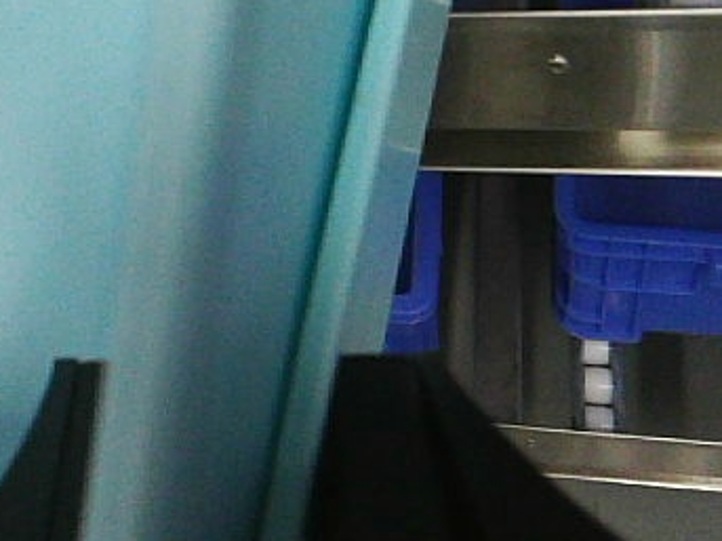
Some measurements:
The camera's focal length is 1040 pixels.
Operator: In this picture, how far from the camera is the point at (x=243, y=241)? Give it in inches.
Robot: I'd estimate 3.5 in.
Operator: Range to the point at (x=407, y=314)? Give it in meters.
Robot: Close to 0.838 m.
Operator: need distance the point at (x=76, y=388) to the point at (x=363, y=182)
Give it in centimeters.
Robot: Approximately 3.6 cm.
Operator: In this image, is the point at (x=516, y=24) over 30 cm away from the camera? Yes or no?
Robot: yes
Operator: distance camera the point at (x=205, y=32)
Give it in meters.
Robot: It's roughly 0.080 m from the lens.
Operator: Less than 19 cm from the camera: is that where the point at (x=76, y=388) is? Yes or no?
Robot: yes
